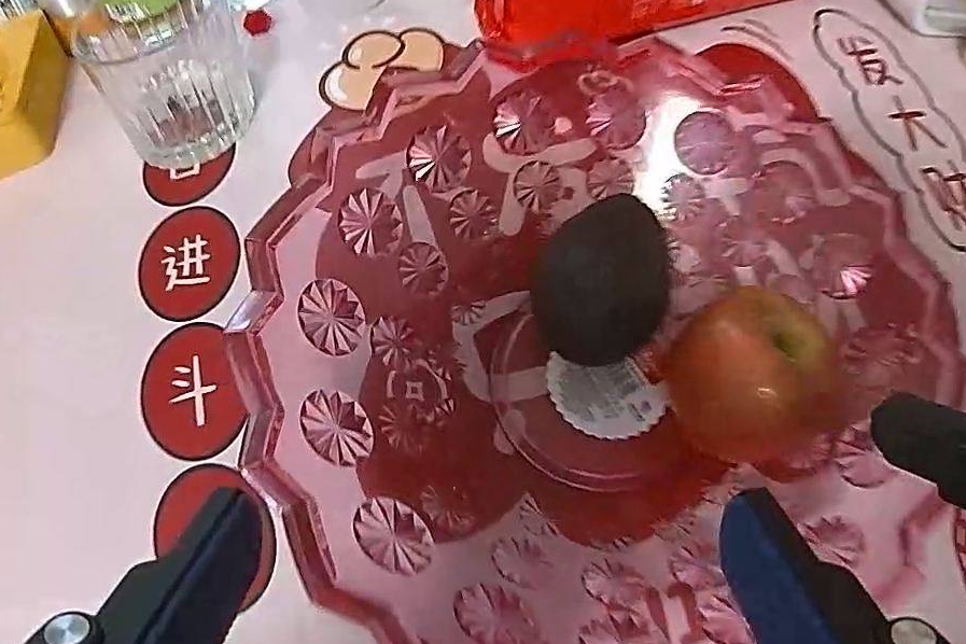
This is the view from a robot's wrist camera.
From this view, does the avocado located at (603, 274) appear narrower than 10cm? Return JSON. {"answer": true}
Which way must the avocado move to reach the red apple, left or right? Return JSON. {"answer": "right"}
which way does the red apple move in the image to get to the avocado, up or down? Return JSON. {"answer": "up"}
